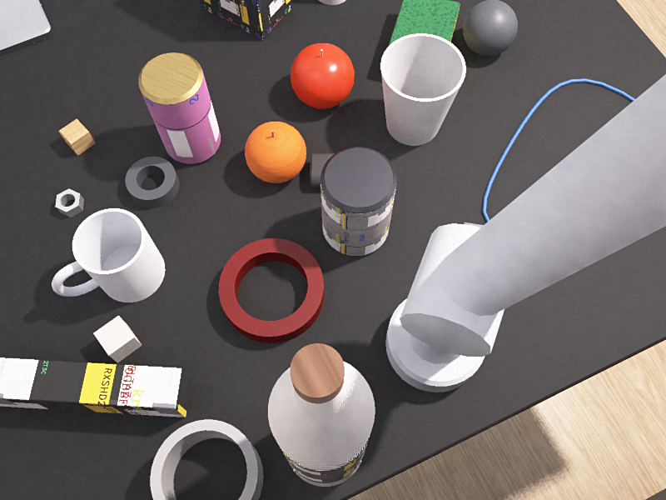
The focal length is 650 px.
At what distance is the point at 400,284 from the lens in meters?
0.698

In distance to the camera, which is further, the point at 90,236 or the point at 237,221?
the point at 237,221

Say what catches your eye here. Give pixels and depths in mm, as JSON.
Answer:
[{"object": "can", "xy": [181, 107], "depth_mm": 659}, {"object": "ball", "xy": [490, 27], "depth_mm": 770}]

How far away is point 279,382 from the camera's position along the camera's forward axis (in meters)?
0.460

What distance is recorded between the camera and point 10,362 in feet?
2.024

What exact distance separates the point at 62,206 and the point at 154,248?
0.138 m

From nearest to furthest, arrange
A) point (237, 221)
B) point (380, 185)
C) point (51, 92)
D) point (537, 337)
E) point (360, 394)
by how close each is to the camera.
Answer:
point (360, 394) < point (380, 185) < point (537, 337) < point (237, 221) < point (51, 92)

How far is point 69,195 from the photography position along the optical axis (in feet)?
2.405

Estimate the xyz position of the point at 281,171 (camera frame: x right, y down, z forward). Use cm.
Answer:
(-5.6, -8.5, 70.7)

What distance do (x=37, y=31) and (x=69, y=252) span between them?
1.037 ft

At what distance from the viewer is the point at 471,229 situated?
0.507 m

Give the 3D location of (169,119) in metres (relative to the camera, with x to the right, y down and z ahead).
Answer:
(-0.170, -0.135, 0.676)

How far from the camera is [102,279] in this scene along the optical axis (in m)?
0.632

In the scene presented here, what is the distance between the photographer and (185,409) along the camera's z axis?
0.637m

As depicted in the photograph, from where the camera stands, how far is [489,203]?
73.8 cm

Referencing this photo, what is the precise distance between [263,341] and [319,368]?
0.319 metres

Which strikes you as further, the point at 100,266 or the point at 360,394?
the point at 100,266

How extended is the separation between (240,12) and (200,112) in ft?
0.662
